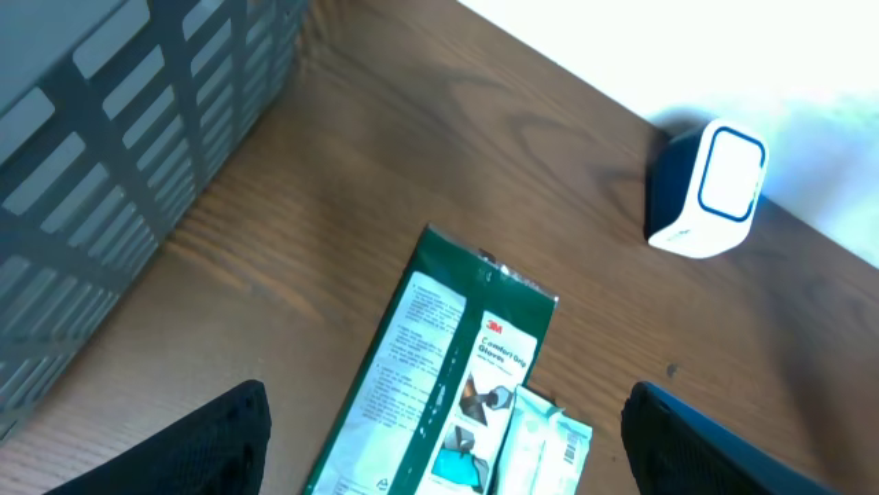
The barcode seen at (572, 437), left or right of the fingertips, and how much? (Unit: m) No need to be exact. Looks like 0.11 m right.
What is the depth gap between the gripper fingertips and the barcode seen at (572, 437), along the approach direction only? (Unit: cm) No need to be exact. 20 cm forward.
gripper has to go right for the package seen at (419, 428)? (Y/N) N
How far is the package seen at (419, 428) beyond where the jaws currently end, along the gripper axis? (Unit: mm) 171 mm more.
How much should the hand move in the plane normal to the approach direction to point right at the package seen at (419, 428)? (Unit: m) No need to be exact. Shift 0.02 m left and 0.20 m down.
